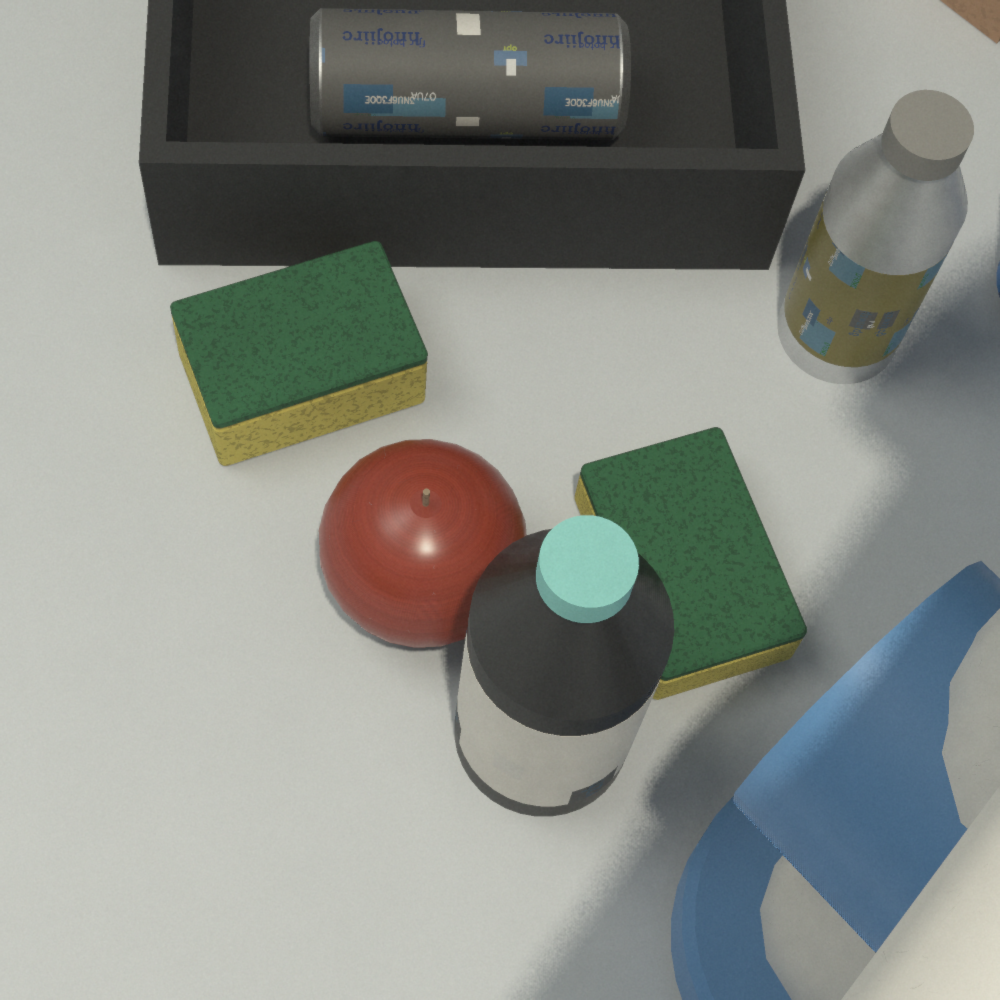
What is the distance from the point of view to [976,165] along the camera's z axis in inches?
33.07

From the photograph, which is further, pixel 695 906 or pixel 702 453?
pixel 702 453

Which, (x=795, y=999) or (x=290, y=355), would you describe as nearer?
(x=795, y=999)

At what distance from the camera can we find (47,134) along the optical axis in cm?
81.6

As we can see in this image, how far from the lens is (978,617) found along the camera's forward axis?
505mm

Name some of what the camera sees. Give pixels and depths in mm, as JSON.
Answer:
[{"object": "sponge", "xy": [700, 555], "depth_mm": 721}, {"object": "can", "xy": [469, 74], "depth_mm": 781}]

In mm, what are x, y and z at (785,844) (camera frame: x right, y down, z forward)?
(79, 95, 520)

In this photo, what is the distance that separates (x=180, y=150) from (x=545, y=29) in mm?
166

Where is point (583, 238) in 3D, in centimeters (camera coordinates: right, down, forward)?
(3.5, -10.9, 78.3)

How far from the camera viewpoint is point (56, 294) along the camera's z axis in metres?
0.783

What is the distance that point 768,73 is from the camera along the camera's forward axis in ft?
2.506

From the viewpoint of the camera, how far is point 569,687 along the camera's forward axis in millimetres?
590

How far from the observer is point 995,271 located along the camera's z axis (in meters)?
0.818

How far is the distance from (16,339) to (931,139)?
1.222ft

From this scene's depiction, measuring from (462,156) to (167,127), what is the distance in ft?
0.379

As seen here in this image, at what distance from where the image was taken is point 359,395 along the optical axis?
74.3 cm

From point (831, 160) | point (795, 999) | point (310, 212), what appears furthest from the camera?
point (831, 160)

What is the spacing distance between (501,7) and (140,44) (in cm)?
16.3
